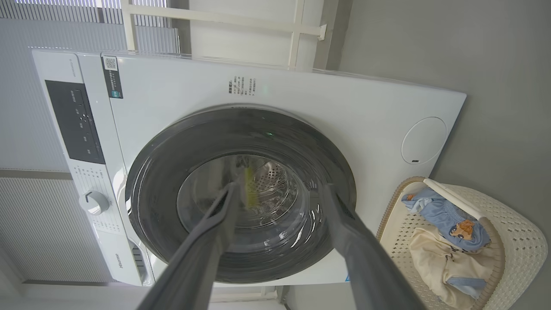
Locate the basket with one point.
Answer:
(516, 241)

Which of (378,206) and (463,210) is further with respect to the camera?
(378,206)

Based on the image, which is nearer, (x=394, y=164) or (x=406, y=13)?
(x=394, y=164)

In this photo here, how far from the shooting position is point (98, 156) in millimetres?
375

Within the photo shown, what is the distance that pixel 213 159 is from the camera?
0.378 metres

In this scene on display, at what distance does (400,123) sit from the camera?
1.354 ft

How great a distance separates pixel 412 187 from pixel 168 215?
0.489 metres

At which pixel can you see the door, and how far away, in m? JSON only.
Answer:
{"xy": [275, 215], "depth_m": 0.502}

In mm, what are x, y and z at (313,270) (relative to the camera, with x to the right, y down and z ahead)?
(98, 298, 527)

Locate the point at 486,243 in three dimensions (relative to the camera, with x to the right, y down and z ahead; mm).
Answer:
(342, 148, 320)

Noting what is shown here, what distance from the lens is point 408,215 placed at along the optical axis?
0.443 meters

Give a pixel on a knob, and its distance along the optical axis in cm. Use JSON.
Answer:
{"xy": [93, 202], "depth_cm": 39.8}

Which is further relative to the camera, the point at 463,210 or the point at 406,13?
the point at 406,13

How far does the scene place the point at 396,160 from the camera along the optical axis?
448mm

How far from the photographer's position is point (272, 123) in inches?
13.62

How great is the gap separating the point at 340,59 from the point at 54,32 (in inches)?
57.73

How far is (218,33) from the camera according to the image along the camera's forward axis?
1054mm

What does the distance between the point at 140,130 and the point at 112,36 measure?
1.078m

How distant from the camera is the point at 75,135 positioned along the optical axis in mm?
358

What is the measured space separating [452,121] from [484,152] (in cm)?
8.3
